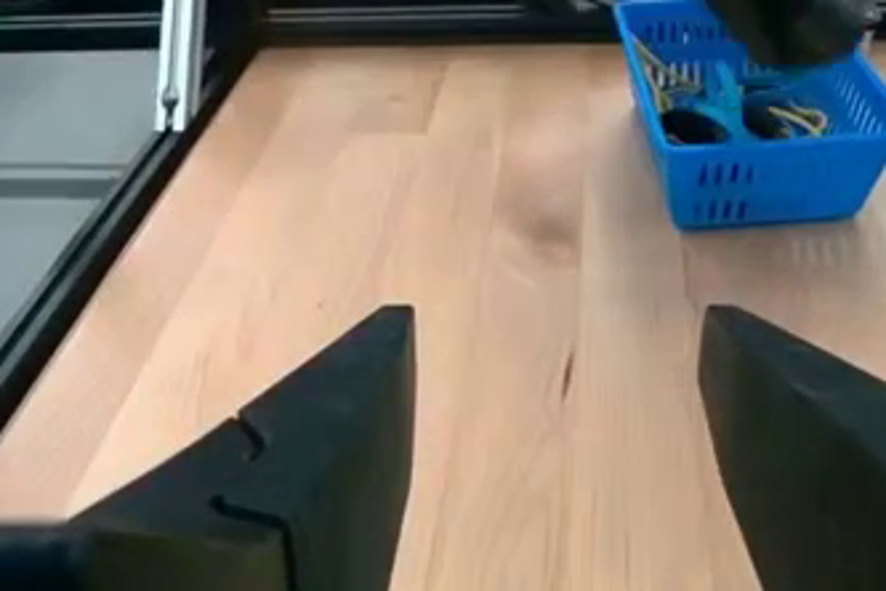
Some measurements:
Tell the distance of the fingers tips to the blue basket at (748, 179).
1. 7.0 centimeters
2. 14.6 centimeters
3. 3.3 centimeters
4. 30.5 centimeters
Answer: 4. 30.5 centimeters
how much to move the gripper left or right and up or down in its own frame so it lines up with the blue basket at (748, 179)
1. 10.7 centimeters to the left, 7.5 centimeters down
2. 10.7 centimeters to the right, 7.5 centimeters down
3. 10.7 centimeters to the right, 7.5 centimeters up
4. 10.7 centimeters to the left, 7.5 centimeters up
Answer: 2. 10.7 centimeters to the right, 7.5 centimeters down
